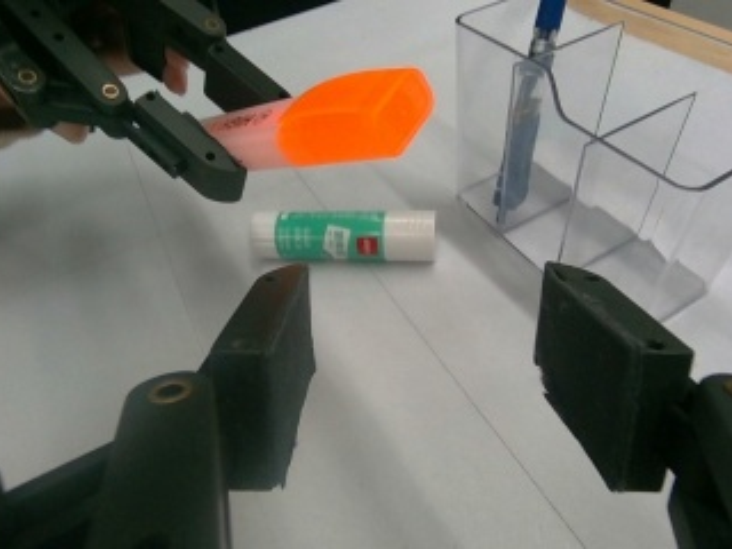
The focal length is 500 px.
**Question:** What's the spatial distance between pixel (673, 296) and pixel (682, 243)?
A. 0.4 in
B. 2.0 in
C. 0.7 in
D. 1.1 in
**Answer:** B.

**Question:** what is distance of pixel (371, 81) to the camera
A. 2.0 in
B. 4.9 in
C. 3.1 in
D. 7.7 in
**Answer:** B.

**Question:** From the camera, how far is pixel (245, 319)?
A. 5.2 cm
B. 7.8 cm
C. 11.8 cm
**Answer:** B.

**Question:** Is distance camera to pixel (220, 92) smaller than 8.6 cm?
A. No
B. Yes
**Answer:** A.

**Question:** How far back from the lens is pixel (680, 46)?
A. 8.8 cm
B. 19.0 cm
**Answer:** B.

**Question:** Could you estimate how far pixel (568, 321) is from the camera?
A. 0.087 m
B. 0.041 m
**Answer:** A.

